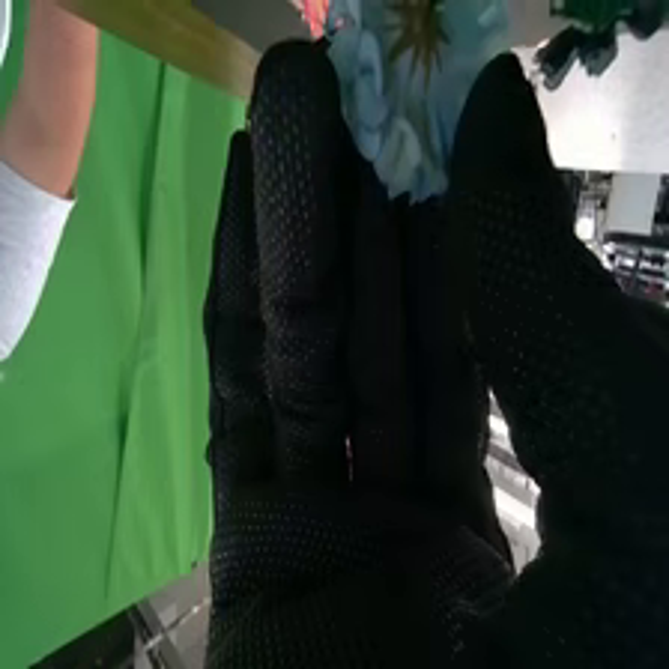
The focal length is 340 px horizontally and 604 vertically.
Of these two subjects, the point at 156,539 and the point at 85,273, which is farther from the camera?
the point at 156,539

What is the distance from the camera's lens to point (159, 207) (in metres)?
0.912

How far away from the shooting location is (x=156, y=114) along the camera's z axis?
873 mm

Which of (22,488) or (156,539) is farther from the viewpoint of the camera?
(156,539)

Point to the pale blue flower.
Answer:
(395, 91)

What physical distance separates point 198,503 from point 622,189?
209.4 centimetres

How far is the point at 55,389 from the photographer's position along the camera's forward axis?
2.773 ft

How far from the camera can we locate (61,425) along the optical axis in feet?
2.854

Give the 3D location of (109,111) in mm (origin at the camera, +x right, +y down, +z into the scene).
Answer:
(-552, -299, 809)

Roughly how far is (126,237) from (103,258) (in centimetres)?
6.2

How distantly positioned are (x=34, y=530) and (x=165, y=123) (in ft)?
2.285

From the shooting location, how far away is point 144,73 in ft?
2.781

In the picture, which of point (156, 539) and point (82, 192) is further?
point (156, 539)

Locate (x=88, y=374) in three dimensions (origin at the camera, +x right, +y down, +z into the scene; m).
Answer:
(-0.656, 0.064, 0.880)

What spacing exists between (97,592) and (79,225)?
63.6cm

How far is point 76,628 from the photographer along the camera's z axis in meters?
1.000

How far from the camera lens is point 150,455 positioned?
103.2 centimetres

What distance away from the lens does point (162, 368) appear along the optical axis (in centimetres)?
99.9
